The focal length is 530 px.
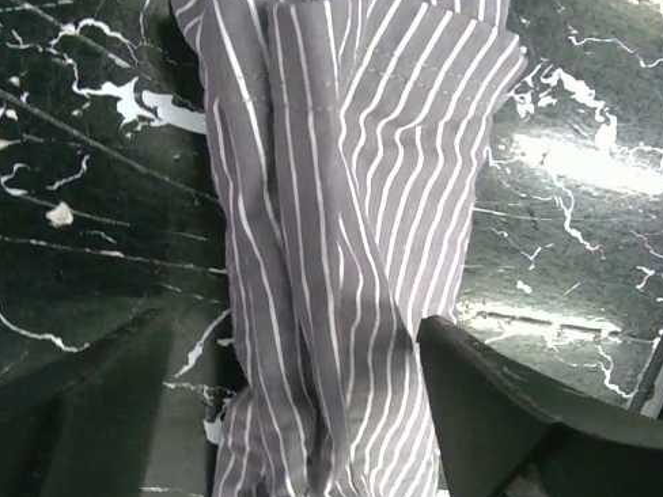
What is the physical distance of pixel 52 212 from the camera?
139 millimetres

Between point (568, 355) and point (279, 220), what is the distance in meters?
0.17

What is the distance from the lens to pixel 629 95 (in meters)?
0.20

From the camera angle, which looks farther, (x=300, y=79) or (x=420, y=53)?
(x=420, y=53)

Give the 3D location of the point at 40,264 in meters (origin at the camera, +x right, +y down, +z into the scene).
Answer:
(-0.081, 0.004, 0.142)

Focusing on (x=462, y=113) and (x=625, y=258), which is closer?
(x=462, y=113)

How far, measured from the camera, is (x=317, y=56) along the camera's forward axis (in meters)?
0.09

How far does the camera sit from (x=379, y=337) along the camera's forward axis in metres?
0.14

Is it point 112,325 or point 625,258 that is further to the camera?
point 625,258

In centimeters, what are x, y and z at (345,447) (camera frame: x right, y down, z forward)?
(0.4, 5.2, 13.9)

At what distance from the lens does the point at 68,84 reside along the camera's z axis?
0.432 ft

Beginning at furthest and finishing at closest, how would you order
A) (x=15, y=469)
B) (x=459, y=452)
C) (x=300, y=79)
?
1. (x=459, y=452)
2. (x=300, y=79)
3. (x=15, y=469)

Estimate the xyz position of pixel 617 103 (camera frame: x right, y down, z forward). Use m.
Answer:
(0.104, -0.053, 0.198)

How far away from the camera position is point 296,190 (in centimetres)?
10.7

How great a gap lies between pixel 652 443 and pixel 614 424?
12mm

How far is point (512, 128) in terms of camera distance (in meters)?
0.18

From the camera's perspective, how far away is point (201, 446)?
0.586ft

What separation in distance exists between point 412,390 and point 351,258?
2.08 inches

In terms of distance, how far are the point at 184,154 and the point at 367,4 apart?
6.4 centimetres

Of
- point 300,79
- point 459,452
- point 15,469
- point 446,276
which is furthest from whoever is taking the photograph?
point 446,276

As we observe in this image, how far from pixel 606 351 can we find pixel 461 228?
122 millimetres

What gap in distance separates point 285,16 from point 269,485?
0.400 feet

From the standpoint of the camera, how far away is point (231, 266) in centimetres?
14.0
